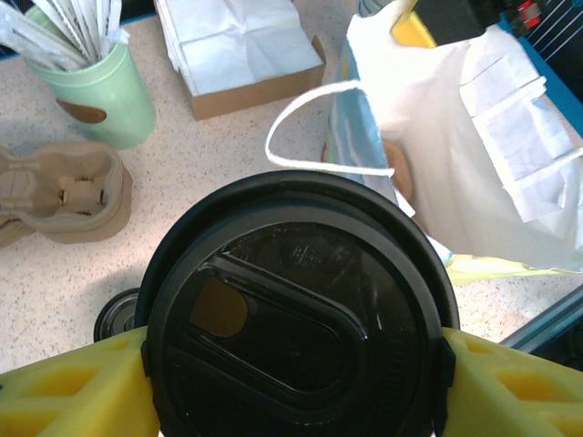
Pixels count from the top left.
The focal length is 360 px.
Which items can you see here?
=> I can see a black-lidded cup, an open bag, a box of napkins, a green container of wrapped sticks or straws, a drink carrier, a small black lid and yellow gripper fingers.
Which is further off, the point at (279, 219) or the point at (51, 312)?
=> the point at (51, 312)
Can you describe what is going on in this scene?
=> A yellow gripper is holding a cup with a black lid above a speckled countertop. Around it are a green container of wrapped sticks or straws, a cardboard box of white napkins, a molded drink carrier and an open bag with a white handle. It looks like a takeout order being packed.
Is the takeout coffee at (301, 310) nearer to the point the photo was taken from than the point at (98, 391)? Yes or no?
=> no
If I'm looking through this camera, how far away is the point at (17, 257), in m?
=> about 0.444 metres
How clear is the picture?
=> It is fairly clear and well lit, though somewhat soft and grainy.
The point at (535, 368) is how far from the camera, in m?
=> about 0.069 metres
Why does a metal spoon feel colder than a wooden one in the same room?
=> Metal conducts heat away from your hand faster than wood does.
